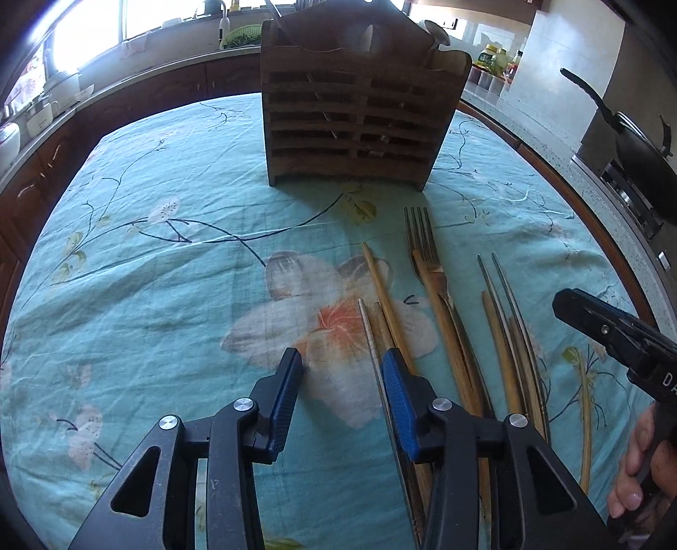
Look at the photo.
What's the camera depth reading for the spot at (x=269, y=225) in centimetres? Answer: 18.3 centimeters
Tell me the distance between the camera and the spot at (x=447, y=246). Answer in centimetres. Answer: 20.2 centimeters
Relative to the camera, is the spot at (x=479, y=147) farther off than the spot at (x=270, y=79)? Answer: Yes
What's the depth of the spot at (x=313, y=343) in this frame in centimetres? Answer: 14.1 centimeters
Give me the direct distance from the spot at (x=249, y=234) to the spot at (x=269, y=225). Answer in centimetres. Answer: 1.6 centimeters
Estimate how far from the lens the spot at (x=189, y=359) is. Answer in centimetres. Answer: 12.4 centimeters
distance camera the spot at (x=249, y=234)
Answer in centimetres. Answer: 17.7 centimeters
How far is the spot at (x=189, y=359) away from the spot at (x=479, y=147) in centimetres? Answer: 48.3 centimeters
